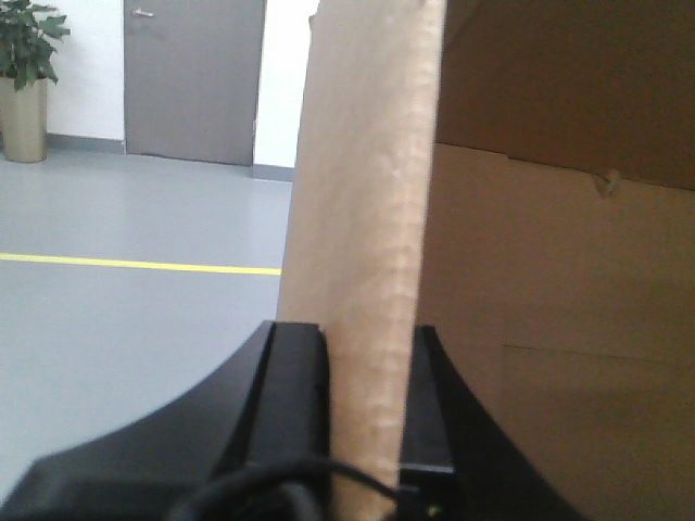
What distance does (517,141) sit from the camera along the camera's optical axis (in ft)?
1.127

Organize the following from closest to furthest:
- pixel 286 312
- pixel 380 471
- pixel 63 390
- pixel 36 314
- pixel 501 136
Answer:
pixel 380 471, pixel 286 312, pixel 501 136, pixel 63 390, pixel 36 314

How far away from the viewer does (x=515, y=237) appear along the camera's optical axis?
0.362 meters

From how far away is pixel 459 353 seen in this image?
35.2 centimetres

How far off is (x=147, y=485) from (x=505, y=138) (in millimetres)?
323

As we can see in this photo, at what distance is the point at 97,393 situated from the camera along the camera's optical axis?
5.093 feet

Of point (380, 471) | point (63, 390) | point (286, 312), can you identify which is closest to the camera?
point (380, 471)

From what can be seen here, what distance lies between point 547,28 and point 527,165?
0.160m

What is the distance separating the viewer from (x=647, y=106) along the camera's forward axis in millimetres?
293

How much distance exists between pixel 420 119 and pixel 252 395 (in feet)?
0.186

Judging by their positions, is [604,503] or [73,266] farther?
[73,266]

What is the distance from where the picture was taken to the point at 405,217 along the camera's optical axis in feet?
0.311

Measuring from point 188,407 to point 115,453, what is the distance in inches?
0.57

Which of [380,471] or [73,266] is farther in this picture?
[73,266]

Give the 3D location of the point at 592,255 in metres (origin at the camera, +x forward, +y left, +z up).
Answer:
(0.374, -0.177, -0.013)

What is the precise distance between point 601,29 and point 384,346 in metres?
0.197

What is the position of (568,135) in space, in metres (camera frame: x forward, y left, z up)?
(0.332, -0.143, 0.062)

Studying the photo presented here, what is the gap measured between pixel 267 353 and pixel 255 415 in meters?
0.020

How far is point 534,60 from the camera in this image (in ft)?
0.792

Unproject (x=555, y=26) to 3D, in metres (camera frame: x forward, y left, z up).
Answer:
(0.217, -0.088, 0.084)

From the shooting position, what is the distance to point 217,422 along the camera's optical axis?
0.075m

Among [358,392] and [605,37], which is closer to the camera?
[358,392]

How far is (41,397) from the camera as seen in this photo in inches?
58.70
